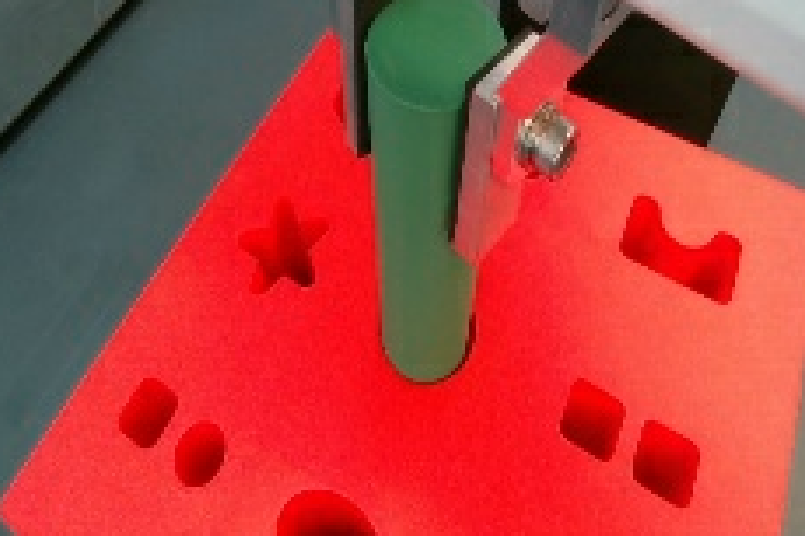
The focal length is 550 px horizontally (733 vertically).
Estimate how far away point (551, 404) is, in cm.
18.7
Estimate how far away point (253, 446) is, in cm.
18.9
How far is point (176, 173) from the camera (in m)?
0.31
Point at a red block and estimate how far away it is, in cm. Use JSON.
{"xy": [593, 502], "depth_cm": 17.3}
